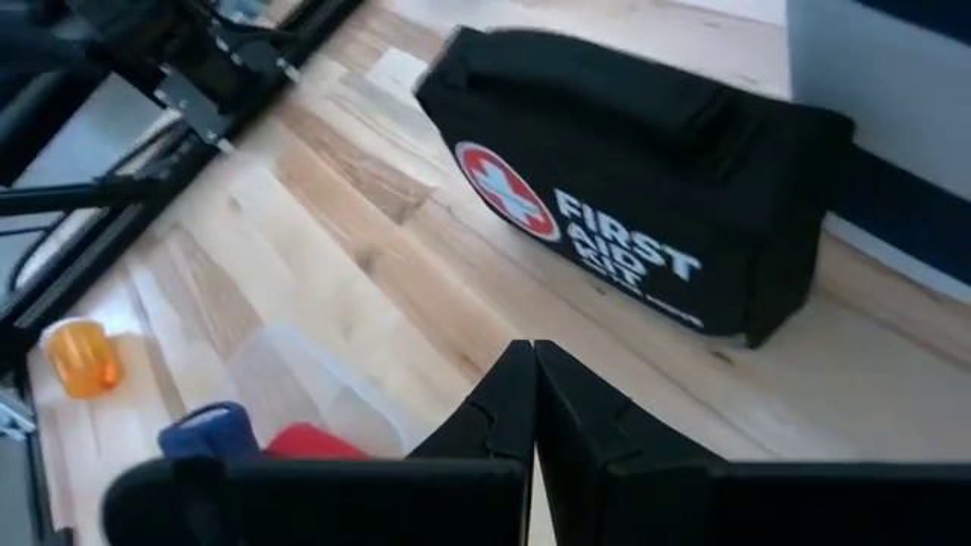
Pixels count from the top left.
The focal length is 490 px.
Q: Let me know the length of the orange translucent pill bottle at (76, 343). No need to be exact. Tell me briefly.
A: That's around 3 inches.
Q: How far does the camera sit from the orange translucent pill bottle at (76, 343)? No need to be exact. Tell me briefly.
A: I'd say 17 inches.
